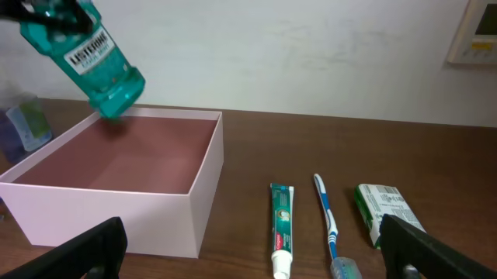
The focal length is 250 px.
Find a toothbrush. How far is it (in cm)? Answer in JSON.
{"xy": [320, 185], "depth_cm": 36.9}
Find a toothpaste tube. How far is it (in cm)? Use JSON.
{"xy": [282, 256], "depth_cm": 25.6}
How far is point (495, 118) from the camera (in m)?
0.571
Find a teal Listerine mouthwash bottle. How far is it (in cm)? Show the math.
Location: (85, 53)
Endpoints: (64, 70), (105, 29)
Size in the image = √((105 − 64)² + (70 − 29)²) = 58 px
Actual size ≈ 6.5 cm
Distance from the camera = focal length × actual size / size in the image = 250 × 6.5 / 58 = 28.0 cm
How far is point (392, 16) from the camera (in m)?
0.497
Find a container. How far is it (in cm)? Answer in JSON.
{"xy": [133, 170], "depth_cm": 40.9}
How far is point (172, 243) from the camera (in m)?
0.265
